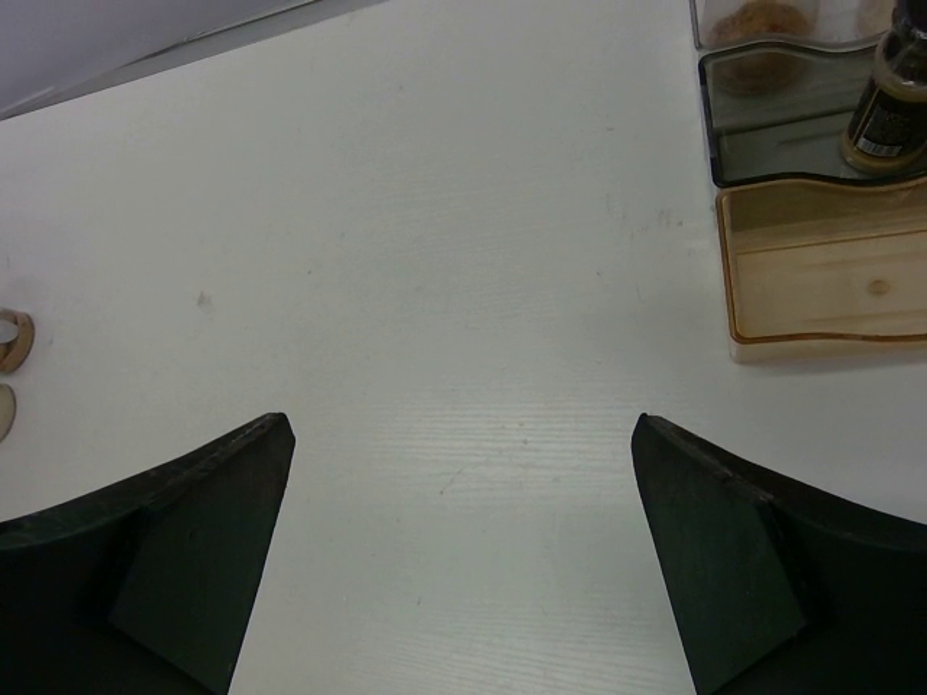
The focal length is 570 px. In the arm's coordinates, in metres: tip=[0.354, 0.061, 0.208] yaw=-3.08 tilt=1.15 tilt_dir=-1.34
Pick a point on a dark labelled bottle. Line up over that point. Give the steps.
Dark labelled bottle: pixel (887, 133)
Going straight down, the gripper lands at: (589, 467)
Gap right in the image ≈ 0.164 m
Gap up in the image ≈ 0.155 m
Image right, in the arm's axes = (cos(yaw), sin(yaw)) = (cos(-3.08), sin(-3.08)) = (-0.998, -0.062)
Image up, in the arm's axes = (-sin(yaw), cos(yaw)) = (0.062, -0.998)
Move = gap right × image right + gap up × image up = 0.164 × (-0.998, -0.062) + 0.155 × (0.062, -0.998) = (-0.154, -0.165) m
New position = tip + move = (0.354, 0.061) + (-0.154, -0.165) = (0.200, -0.104) m
Distance to move = √((-0.154)² + (-0.165)²) = 0.226 m
Lined up before moving (within 0.02 m)? 0.226 ≥ 0.02, so no
